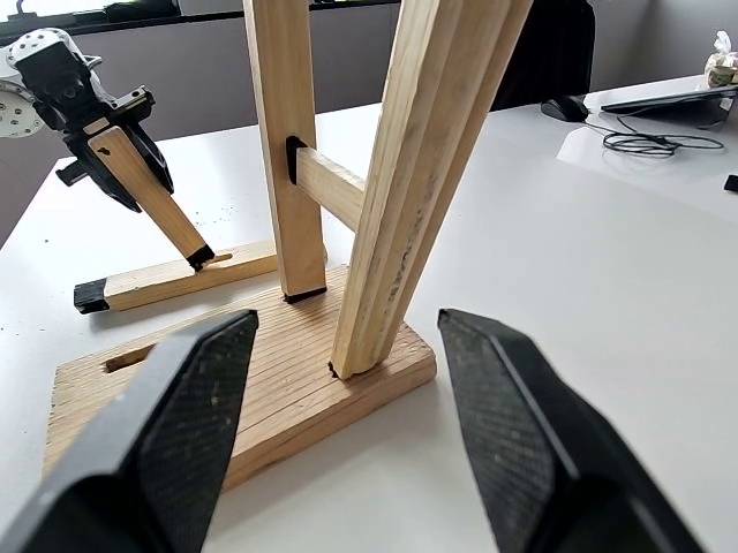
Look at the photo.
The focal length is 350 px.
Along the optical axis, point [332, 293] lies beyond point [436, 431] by 82 millimeters.
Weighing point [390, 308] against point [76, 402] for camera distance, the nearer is point [390, 308].
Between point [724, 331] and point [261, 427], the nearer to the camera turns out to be point [261, 427].
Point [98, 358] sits 254 millimeters from the camera.
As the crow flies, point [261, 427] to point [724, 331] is 347 millimeters.
